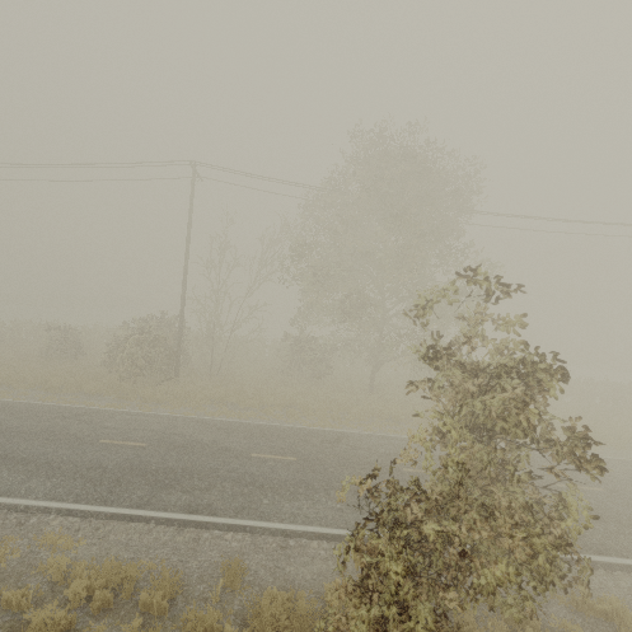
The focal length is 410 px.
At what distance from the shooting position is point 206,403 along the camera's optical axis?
1912 centimetres

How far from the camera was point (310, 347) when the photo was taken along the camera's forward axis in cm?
2480

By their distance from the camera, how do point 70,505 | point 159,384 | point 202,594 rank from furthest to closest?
point 159,384
point 70,505
point 202,594

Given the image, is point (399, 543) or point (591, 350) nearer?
point (399, 543)

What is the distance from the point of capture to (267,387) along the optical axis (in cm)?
2385

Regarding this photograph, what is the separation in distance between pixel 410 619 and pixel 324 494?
21.6 ft

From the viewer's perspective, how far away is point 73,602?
6913 mm

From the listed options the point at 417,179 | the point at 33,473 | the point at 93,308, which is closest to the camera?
the point at 33,473

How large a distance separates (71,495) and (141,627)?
15.5ft

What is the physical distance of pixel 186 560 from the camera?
8397 millimetres

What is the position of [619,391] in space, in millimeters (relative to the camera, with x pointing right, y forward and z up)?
(19705, 26512, -4921)

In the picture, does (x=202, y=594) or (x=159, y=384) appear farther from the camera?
(x=159, y=384)

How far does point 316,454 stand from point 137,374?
10.9 metres

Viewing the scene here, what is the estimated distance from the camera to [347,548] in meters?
4.99

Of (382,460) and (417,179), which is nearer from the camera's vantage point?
(382,460)

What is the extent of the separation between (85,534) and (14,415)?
8.58 metres

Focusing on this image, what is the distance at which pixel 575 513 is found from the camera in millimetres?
5960

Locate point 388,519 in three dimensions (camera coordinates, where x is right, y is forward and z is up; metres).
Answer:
(0.99, 5.57, -2.81)

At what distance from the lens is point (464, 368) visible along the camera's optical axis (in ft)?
22.8

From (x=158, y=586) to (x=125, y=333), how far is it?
721 inches
